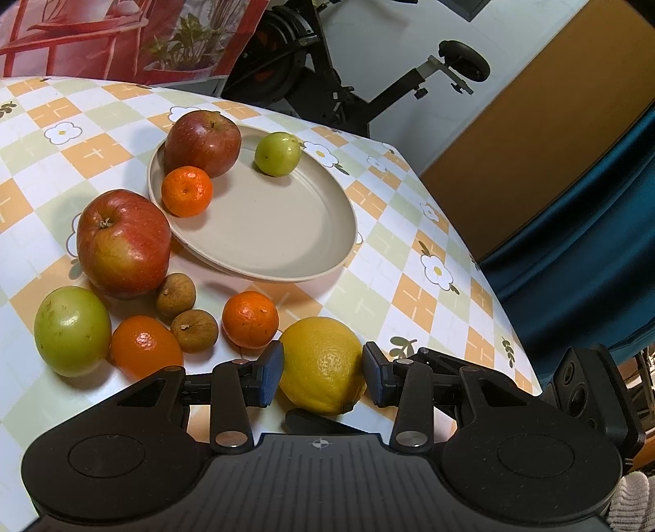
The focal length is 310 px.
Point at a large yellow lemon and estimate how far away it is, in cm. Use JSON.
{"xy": [321, 364], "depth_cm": 14.9}
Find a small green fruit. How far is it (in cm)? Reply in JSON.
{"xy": [277, 154], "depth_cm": 27.7}
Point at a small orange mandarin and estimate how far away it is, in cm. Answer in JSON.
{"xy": [187, 191], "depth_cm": 19.8}
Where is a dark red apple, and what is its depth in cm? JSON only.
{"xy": [203, 143], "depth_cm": 20.7}
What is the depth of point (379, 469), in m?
0.051
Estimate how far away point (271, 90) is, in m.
1.124
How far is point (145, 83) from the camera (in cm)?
72.5
